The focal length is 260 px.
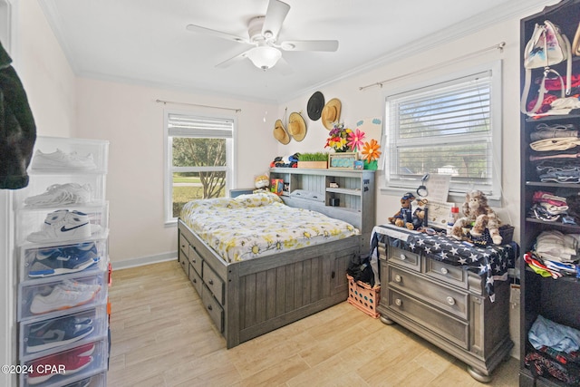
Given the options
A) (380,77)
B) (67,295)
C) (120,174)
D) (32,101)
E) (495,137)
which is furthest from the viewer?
(120,174)

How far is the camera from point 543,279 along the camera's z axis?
1.77m

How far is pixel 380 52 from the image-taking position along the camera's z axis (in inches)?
105

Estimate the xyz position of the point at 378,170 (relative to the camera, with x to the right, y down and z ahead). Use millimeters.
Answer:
(964, -247, 2887)

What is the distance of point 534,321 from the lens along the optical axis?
5.66 ft

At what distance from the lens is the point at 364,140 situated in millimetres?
3023

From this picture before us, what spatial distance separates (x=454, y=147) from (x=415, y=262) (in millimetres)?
1061

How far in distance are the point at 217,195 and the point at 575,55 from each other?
4.11 m

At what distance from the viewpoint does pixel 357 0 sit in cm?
184

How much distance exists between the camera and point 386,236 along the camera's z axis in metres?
2.25

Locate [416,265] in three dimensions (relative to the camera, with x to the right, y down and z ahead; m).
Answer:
(0.98, 0.56, 2.05)

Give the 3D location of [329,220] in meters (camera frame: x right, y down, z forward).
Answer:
(0.43, 0.30, 2.88)

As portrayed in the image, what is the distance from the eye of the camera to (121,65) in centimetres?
306

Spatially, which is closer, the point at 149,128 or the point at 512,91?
the point at 512,91

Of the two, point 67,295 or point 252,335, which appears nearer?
point 67,295

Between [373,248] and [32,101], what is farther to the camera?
[373,248]

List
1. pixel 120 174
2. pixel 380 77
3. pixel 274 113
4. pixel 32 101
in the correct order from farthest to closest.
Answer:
pixel 274 113, pixel 120 174, pixel 380 77, pixel 32 101

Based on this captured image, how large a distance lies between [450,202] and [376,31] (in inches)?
62.8

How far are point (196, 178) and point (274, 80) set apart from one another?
6.25 ft

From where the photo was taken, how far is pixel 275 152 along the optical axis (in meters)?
4.77

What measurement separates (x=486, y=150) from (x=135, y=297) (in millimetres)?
3527

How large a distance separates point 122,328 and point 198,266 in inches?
30.6

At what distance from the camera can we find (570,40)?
5.16ft
